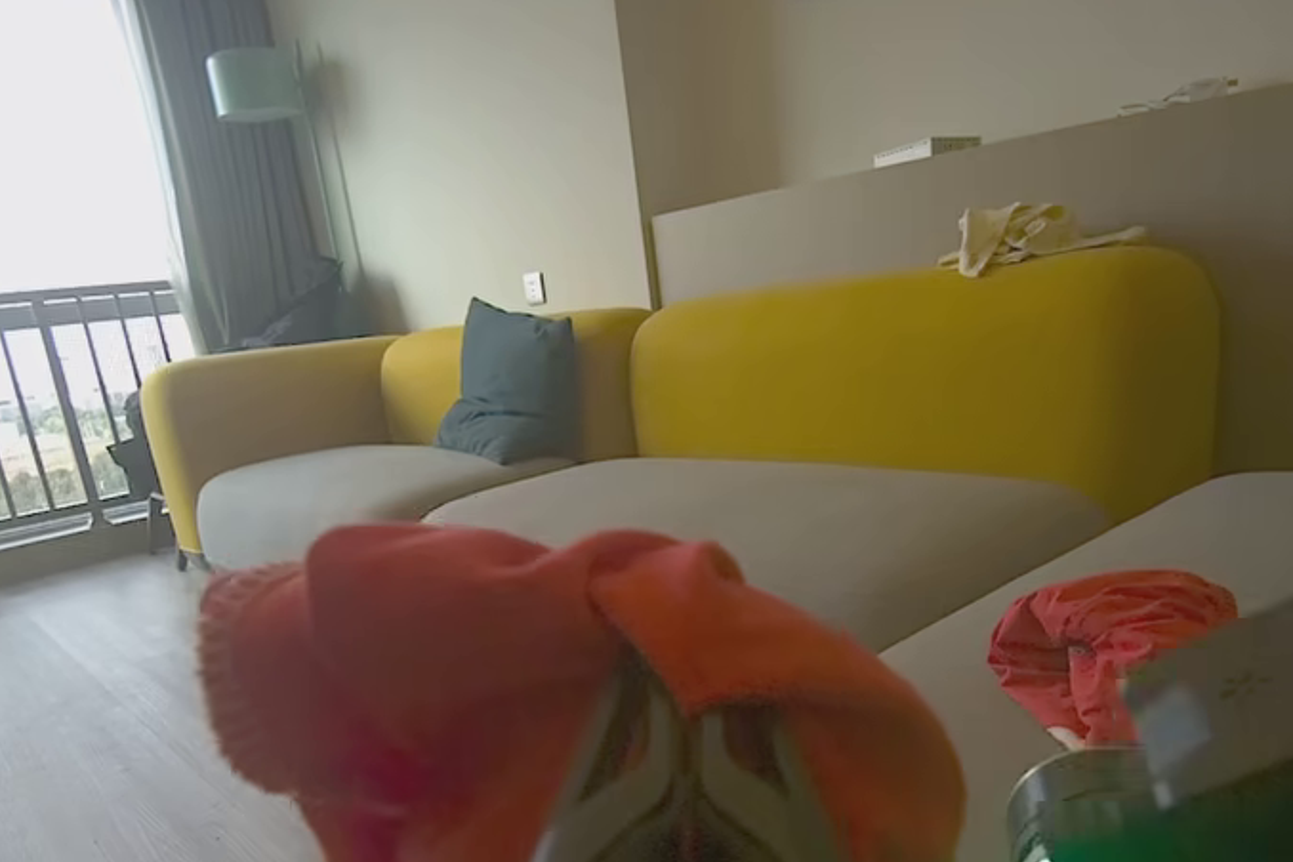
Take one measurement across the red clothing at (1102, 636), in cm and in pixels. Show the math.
Real size ≈ 12.1 cm
Opposite edges: (1036, 716), (1158, 570)
Apparent size = √((1158 − 1036)² + (716 − 570)²) = 190 px
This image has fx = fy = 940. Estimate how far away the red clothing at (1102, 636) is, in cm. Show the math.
Distance = focal length × real size ÷ apparent size = 940 × 12.1 ÷ 190 = 59.9 cm
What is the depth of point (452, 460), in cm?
218.7
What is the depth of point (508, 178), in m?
2.707
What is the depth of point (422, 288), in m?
3.187
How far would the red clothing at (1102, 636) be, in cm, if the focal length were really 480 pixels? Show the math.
Distance = focal length × real size ÷ apparent size = 480 × 12.1 ÷ 190 = 30.6 cm
